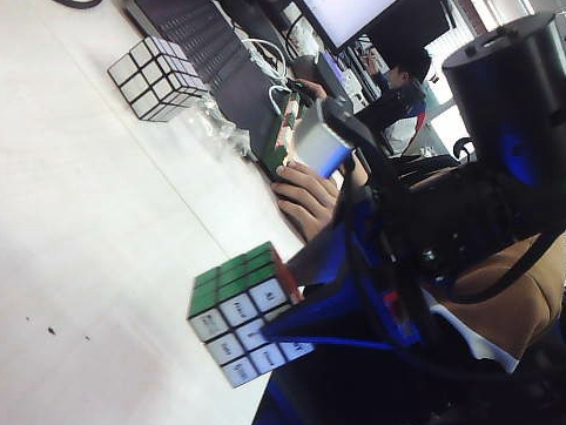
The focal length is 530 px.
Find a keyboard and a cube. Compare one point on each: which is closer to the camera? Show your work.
Keyboard: at (202, 32), depth ~ 78.2 cm
Cube: at (155, 76), depth ~ 51.0 cm
Depths: 51.0 < 78.2
Closer: cube
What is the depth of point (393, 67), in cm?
271.2
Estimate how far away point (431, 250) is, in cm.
29.4
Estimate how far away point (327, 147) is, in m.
0.265
